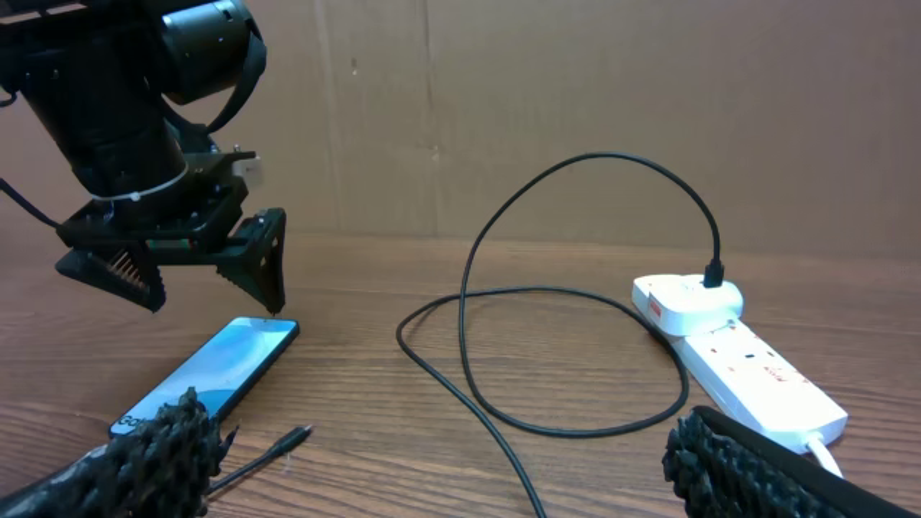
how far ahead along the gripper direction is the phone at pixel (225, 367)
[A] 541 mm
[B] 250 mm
B
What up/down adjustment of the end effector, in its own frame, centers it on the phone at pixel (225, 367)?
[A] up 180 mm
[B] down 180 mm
B
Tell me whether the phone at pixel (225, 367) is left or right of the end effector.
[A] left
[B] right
A
